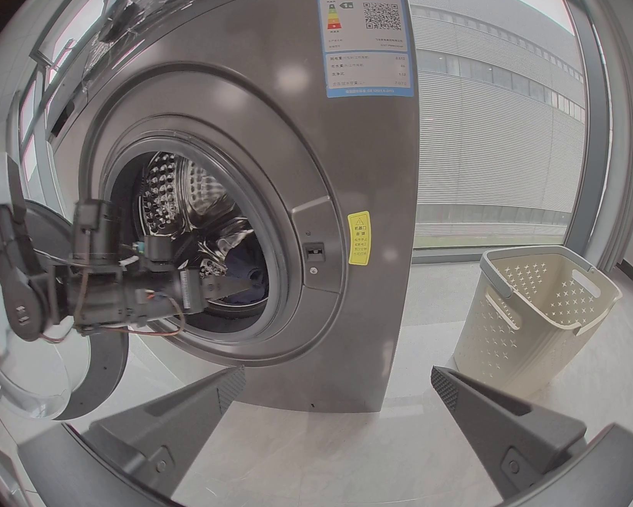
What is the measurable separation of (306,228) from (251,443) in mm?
557

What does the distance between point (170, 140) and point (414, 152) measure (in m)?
0.235

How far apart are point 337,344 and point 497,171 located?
45.62 inches

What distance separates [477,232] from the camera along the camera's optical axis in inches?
37.35

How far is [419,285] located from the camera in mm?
834

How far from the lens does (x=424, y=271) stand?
36.25 inches

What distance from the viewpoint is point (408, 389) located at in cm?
44.4

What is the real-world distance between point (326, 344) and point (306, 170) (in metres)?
0.231

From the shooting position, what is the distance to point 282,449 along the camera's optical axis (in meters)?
0.356

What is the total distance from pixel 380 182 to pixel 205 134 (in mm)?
170

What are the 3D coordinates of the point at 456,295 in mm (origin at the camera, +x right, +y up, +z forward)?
(602, -174, 734)

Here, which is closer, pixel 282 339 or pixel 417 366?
pixel 282 339

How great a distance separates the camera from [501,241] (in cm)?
94.5

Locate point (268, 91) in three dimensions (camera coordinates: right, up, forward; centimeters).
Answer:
(-4.1, 13.3, 13.8)

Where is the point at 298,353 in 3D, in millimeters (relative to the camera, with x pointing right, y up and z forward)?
(-30, -159, 298)

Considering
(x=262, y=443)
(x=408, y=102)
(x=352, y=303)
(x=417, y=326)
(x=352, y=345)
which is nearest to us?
(x=408, y=102)

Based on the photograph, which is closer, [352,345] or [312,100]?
[312,100]

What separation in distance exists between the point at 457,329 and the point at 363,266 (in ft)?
2.106

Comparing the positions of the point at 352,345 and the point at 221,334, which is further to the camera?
the point at 221,334

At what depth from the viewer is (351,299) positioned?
0.227 m

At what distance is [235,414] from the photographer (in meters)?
0.448

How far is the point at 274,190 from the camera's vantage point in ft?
0.608

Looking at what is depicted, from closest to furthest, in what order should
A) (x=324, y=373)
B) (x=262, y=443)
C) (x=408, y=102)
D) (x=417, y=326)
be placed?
(x=408, y=102), (x=324, y=373), (x=262, y=443), (x=417, y=326)
